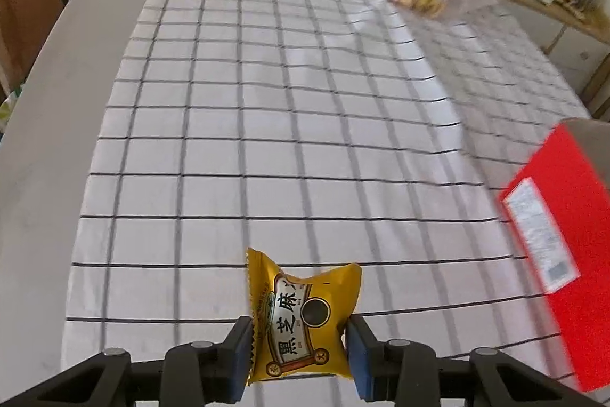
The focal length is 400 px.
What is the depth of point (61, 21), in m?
0.377
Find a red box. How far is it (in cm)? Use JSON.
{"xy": [601, 289], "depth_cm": 24.1}
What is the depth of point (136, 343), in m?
0.220
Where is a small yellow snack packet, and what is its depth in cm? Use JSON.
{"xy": [299, 316], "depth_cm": 13.8}
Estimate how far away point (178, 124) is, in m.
0.316
